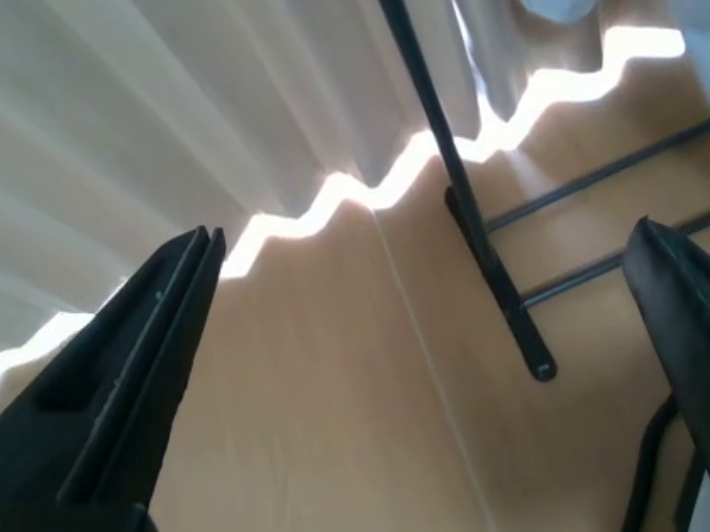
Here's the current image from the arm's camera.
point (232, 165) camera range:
0.90 m
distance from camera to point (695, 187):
0.84 m
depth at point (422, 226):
1.00 m
